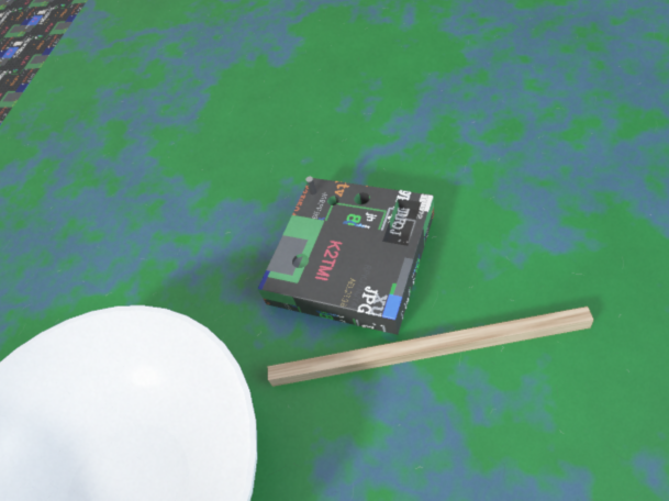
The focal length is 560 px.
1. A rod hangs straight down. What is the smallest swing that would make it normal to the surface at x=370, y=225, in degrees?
0
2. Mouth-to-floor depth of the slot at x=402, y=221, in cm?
1.0
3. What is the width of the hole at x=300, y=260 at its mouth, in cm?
1.1
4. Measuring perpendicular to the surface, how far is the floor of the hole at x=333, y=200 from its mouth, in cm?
0.8
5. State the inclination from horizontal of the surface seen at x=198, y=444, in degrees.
8
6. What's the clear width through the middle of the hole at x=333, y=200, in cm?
0.9
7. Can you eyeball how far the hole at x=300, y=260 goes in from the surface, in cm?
0.3
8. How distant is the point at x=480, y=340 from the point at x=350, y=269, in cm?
9.1
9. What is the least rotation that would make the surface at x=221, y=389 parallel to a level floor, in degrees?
51
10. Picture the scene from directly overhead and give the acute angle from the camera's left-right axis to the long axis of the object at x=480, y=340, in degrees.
7
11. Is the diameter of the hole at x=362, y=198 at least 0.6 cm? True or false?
true
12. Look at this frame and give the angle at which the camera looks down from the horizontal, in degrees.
54
